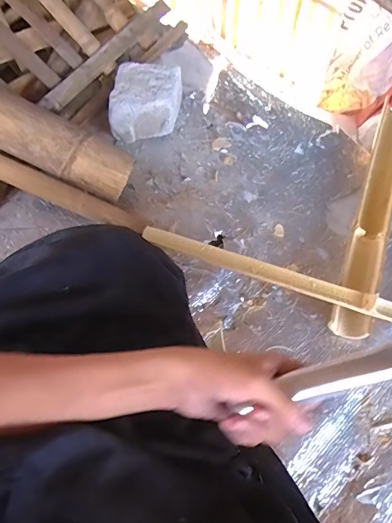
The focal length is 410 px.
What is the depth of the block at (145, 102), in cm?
76.7
